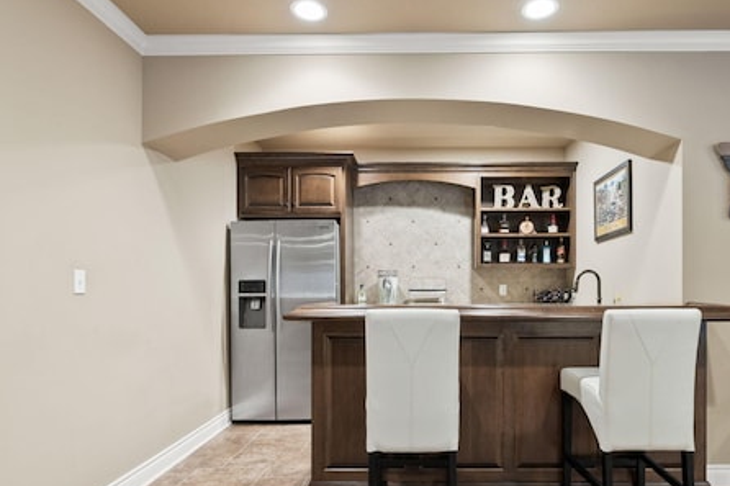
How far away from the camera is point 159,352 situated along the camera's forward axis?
10.6 feet

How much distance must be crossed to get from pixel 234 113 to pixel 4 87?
1152 mm

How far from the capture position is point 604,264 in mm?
4065

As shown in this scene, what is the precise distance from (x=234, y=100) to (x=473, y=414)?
227 centimetres

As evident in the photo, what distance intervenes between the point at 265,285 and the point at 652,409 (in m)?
3.20

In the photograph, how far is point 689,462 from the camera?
1963 mm

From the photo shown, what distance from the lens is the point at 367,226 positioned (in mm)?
5346

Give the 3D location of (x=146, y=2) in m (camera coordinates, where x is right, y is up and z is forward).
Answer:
(-1.10, 1.21, 2.73)

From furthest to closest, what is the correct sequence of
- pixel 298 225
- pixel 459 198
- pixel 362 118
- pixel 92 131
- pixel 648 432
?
pixel 459 198
pixel 298 225
pixel 362 118
pixel 92 131
pixel 648 432

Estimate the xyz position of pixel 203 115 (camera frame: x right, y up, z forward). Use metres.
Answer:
(-0.94, 0.75, 3.10)

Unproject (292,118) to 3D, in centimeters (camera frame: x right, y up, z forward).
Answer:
(-44, 76, 317)

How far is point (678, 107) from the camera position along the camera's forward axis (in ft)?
9.20

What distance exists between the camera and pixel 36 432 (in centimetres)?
219

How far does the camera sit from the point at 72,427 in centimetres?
240

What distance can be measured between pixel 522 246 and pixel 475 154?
109 cm

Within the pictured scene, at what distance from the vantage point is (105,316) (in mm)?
2695

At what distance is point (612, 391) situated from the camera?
6.49 ft

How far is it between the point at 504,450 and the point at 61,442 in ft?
7.03

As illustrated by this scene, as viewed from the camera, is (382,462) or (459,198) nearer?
(382,462)

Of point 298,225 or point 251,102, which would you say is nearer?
point 251,102

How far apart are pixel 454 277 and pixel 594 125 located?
2.55 meters

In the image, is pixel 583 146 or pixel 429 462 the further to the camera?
pixel 583 146

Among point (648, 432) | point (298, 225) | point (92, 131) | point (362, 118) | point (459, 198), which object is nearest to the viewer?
point (648, 432)
